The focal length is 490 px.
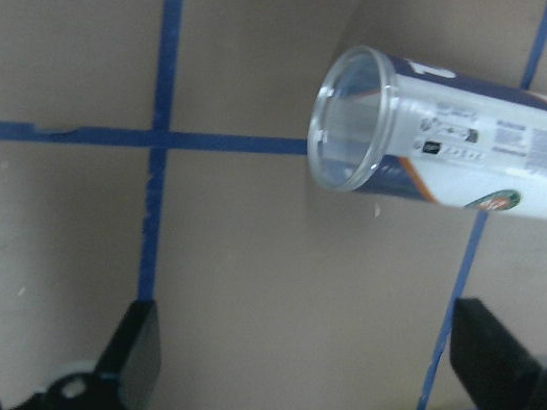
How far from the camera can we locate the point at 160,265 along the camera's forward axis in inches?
11.85

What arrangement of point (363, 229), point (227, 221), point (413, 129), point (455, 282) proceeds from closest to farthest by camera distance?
point (413, 129)
point (227, 221)
point (363, 229)
point (455, 282)

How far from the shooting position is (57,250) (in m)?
0.278

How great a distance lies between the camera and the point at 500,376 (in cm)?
11.4

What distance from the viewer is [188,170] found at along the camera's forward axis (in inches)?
11.16

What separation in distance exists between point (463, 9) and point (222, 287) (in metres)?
0.231

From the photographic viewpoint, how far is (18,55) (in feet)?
0.773

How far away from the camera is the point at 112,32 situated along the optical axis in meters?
0.244

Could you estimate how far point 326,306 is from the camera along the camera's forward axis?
0.353 metres

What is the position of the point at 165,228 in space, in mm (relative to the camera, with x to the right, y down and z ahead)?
(-65, 14, 293)

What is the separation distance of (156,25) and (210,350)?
8.35 inches

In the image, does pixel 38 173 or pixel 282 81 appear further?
pixel 282 81

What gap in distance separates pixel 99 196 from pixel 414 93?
0.177 meters

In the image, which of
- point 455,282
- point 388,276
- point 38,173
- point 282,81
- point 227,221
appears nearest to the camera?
point 38,173

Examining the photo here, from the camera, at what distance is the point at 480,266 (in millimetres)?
385

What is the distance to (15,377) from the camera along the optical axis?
0.299 m

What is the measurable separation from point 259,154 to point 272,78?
46 millimetres

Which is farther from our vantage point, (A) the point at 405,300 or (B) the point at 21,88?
(A) the point at 405,300

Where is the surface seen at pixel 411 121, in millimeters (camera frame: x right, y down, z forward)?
(66, -40, 232)

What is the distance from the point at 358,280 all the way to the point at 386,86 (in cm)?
16.7

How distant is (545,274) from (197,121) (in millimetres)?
322

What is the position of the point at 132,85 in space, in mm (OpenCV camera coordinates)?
(-75, -63, 257)

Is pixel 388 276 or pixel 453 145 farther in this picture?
pixel 388 276
